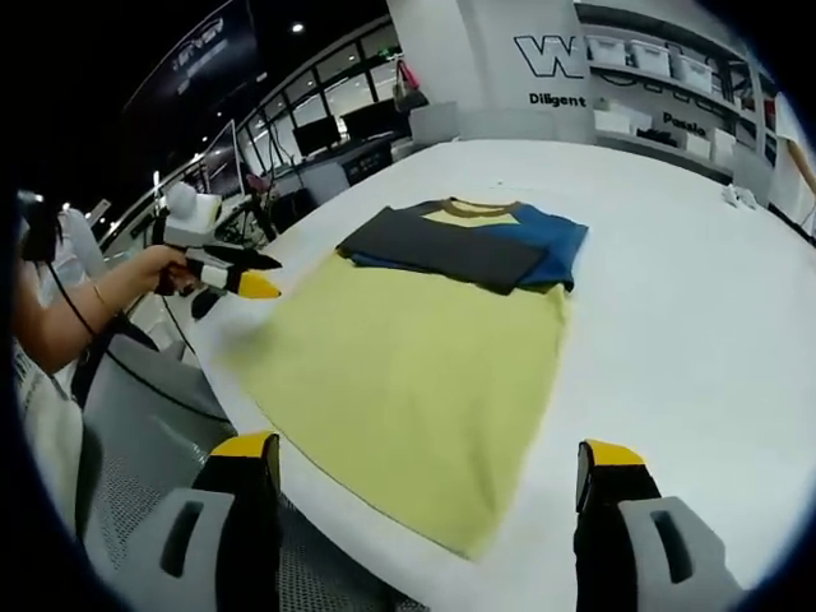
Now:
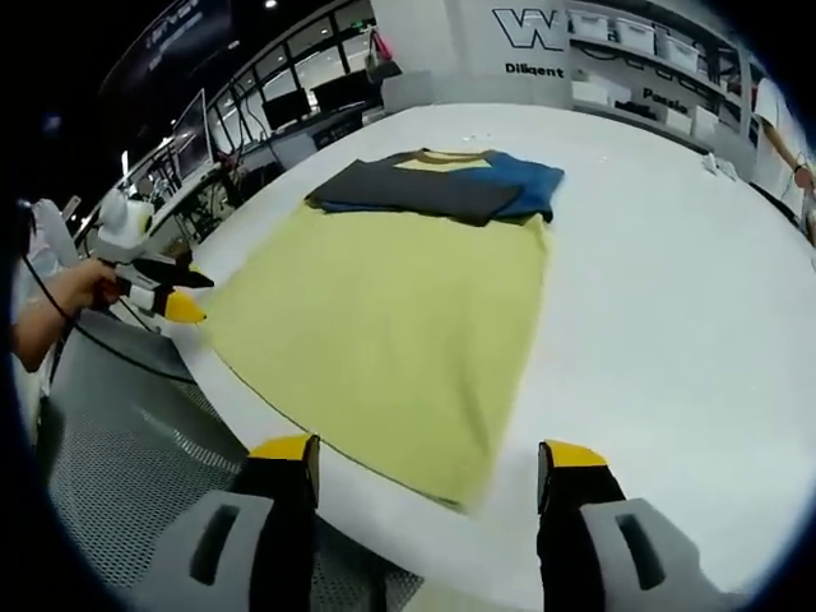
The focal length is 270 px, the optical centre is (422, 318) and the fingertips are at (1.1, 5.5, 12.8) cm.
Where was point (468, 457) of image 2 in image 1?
[477, 516]
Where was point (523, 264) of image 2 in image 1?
[541, 338]
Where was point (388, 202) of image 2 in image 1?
[416, 261]
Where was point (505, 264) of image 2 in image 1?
[524, 339]
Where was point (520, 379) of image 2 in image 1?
[531, 445]
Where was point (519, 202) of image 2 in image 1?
[543, 268]
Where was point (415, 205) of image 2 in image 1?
[442, 268]
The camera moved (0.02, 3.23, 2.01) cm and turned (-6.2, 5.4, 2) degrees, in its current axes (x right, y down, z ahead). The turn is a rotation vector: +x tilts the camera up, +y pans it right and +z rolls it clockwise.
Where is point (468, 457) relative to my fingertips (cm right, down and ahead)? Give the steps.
In image 1: (477, 516)
Lens distortion: too large to triangulate
Depth by eye ≈ 12.5 cm
Right of the camera ≈ 2.4 cm
Down from the camera ≈ 7.2 cm
Offset = (right, down, depth) - fingertips = (2.4, 7.2, 12.5) - (1.1, 5.5, 12.8) = (1.3, 1.7, -0.3) cm
Between the fingers? maybe
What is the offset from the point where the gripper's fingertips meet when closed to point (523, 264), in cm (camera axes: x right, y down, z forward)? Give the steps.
In image 1: (541, 338)
Lens distortion: too large to triangulate
Depth by eye ≈ 19.9 cm
Right of the camera ≈ 8.0 cm
Down from the camera ≈ -4.3 cm
Offset = (right, down, depth) - fingertips = (8.0, -4.3, 19.9) - (1.1, 5.5, 12.8) = (6.9, -9.8, 7.1) cm
Between the fingers? no
